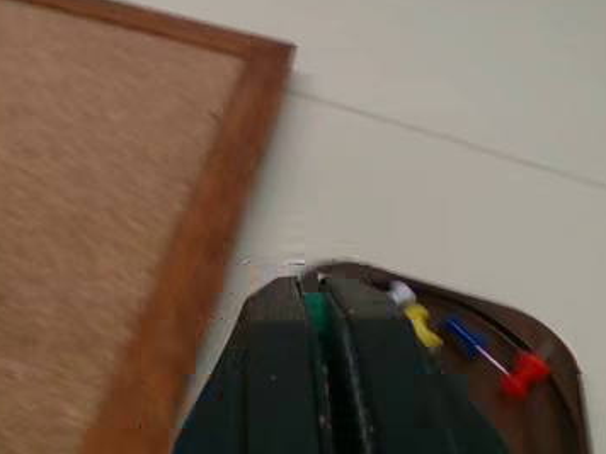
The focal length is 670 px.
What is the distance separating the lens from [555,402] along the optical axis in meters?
0.19

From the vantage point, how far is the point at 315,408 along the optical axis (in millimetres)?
66

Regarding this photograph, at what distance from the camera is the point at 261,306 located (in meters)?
0.08

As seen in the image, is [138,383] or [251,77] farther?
[251,77]

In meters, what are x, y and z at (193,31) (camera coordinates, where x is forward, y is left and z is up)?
(0.291, 0.048, 0.086)

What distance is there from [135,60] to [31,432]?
0.17 metres

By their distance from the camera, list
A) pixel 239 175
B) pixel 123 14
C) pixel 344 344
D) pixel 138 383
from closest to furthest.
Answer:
pixel 344 344
pixel 138 383
pixel 239 175
pixel 123 14

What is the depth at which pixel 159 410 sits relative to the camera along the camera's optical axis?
0.16 meters

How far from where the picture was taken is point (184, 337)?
17.7 centimetres

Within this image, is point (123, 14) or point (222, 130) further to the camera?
point (123, 14)

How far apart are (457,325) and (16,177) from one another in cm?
14.5

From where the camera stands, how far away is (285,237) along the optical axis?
226mm

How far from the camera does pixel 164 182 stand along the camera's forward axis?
0.22 meters

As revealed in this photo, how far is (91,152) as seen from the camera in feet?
0.73

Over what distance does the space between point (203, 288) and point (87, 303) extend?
3.3cm

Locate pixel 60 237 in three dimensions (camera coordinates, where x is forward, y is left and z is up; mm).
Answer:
(193, 72, -3)

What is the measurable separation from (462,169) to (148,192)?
133mm

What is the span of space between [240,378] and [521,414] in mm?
139

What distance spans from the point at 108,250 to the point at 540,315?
0.467 feet

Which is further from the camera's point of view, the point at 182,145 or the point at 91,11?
the point at 91,11

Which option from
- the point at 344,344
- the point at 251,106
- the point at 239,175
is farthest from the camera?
the point at 251,106

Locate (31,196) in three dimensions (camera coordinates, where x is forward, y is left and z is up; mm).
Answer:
(202, 85, 10)

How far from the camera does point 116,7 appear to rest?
294mm
